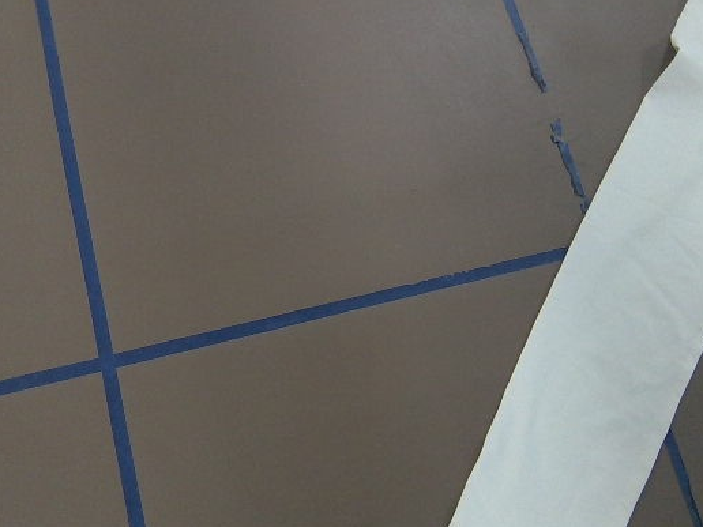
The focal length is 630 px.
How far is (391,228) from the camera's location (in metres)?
0.506

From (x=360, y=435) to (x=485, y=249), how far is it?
178 millimetres

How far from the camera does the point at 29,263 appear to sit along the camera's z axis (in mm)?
444

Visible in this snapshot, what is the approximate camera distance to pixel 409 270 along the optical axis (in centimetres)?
50.0

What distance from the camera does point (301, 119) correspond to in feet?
1.684

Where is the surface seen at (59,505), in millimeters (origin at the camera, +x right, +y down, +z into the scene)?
(-193, 160, 412)

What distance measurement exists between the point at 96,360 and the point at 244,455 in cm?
12.4

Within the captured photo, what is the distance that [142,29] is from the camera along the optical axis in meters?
0.504

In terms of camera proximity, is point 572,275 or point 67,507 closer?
point 67,507

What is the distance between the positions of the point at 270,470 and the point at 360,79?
1.048 ft

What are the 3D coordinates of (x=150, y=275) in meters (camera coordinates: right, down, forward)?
(-0.147, 0.009, 0.459)

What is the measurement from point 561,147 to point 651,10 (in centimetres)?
18.5

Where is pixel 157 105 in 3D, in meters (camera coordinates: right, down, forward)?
(-0.153, -0.125, 0.491)

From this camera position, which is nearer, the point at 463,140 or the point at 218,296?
the point at 218,296

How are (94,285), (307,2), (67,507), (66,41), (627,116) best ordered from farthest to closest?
1. (627,116)
2. (307,2)
3. (66,41)
4. (94,285)
5. (67,507)

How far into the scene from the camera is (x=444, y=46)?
0.558 m

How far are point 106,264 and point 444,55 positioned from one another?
1.094ft

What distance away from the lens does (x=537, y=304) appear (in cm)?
51.6

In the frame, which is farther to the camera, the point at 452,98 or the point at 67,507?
the point at 452,98

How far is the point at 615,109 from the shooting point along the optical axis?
1.893ft

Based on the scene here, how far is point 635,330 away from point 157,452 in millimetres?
382

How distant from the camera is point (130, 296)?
453 millimetres

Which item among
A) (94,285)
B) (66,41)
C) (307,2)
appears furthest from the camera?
(307,2)
